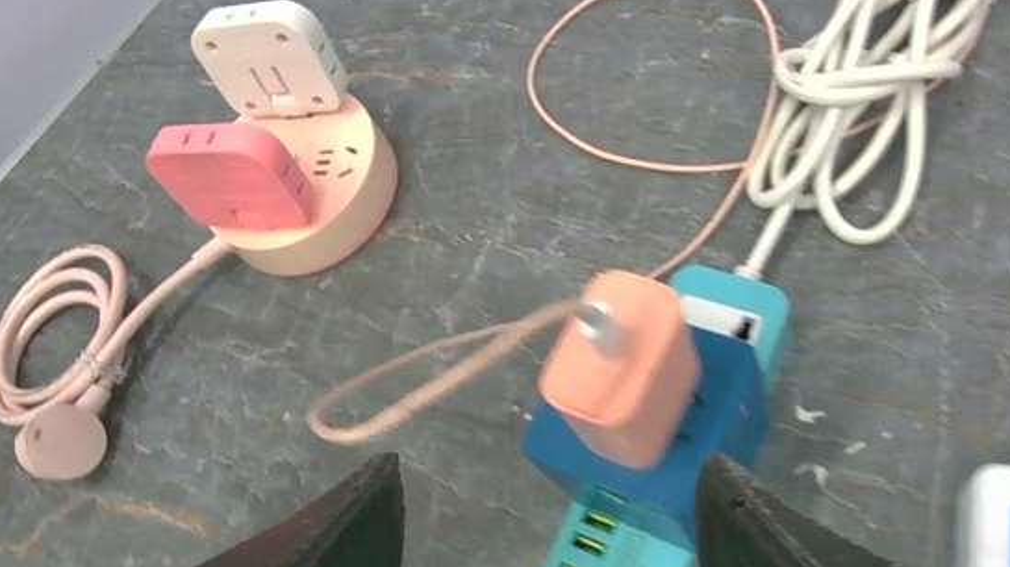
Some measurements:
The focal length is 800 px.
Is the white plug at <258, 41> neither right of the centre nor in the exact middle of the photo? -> yes
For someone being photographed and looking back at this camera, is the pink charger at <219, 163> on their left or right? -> right
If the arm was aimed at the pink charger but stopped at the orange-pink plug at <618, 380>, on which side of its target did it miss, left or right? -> right
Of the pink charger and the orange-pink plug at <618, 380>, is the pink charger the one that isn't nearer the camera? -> yes
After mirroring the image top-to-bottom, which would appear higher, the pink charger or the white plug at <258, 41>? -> the pink charger
